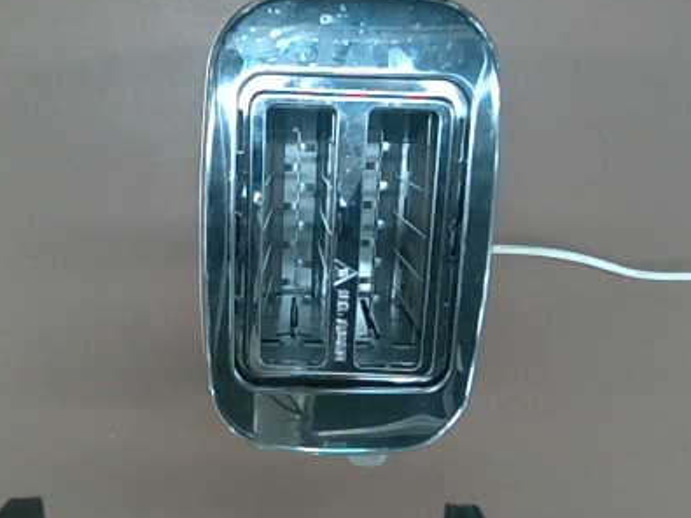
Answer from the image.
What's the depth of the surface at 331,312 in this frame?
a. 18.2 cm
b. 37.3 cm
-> b
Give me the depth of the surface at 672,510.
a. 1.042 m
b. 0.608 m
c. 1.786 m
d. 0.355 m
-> b
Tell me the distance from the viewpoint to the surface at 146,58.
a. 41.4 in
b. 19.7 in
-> b
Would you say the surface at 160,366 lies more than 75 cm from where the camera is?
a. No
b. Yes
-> a
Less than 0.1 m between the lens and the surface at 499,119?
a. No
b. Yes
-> a
